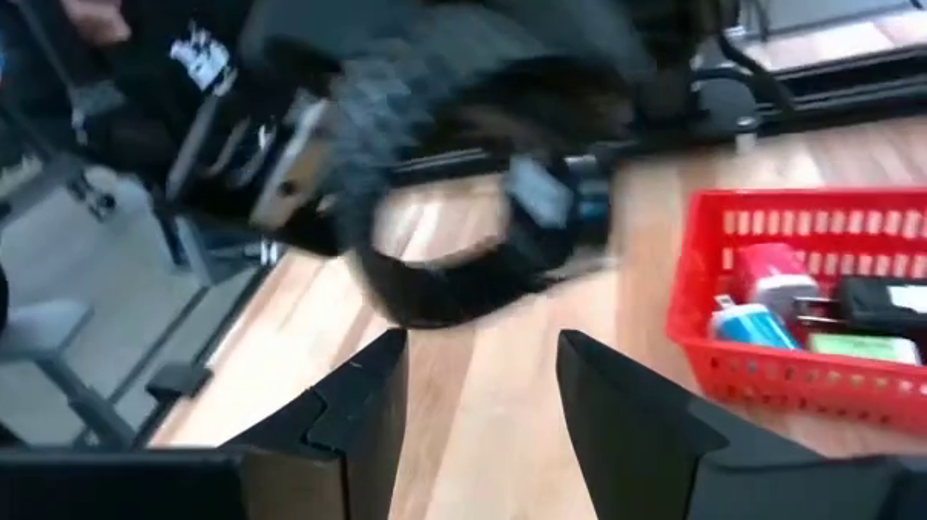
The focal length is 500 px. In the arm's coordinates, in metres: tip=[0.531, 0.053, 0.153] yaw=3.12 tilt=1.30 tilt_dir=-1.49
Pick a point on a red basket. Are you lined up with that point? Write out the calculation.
Red basket: at (804, 315)
Going straight down, the gripper lands at: (485, 349)
Offset right in the picture ~ 0.131 m
Offset up in the picture ~ 0.102 m
Picture right, in the arm's axes = (cos(yaw), sin(yaw)) = (cos(3.12), sin(3.12)) = (-1.000, 0.022)
Picture up, in the arm's axes = (-sin(yaw), cos(yaw)) = (-0.022, -1.000)
Move = offset right * picture right + offset up * picture up = 0.131 * (-1.000, 0.022) + 0.102 * (-0.022, -1.000) = (-0.133, -0.099) m
New position = tip + move = (0.531, 0.053) + (-0.133, -0.099) = (0.398, -0.046) m
Distance to move = sqrt((-0.133)**2 + (-0.099)**2) = 0.166 m
Lined up (within 0.02 m)? 0.166 >= 0.02, so no
